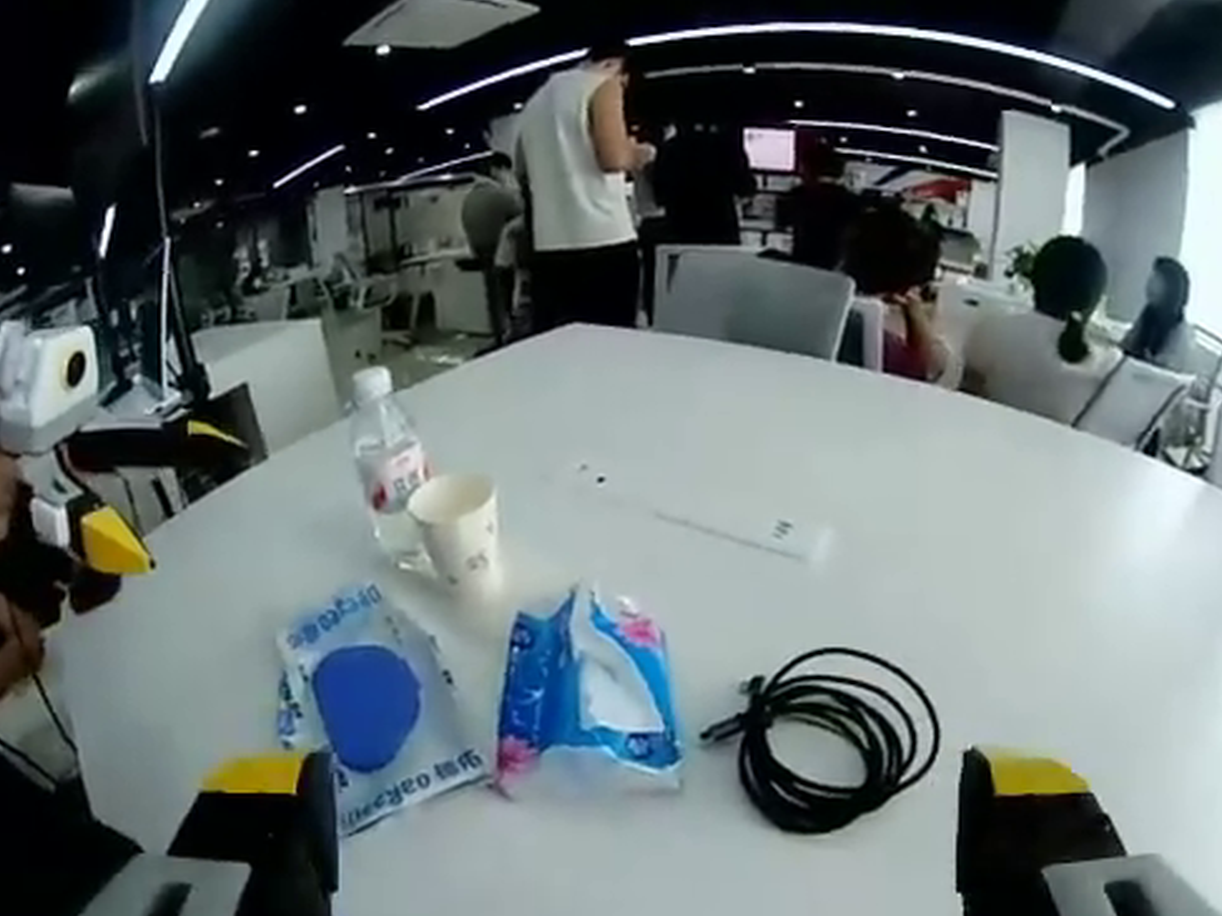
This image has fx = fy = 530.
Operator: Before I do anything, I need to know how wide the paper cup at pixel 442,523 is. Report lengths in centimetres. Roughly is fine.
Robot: around 6 cm
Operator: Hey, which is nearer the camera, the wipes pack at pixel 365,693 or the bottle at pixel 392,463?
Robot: the wipes pack
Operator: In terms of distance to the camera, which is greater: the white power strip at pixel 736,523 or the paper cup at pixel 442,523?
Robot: the white power strip
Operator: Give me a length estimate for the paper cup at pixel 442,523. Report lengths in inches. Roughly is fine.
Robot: around 4 in
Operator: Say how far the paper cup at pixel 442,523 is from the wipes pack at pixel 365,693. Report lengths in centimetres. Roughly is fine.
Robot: around 14 cm
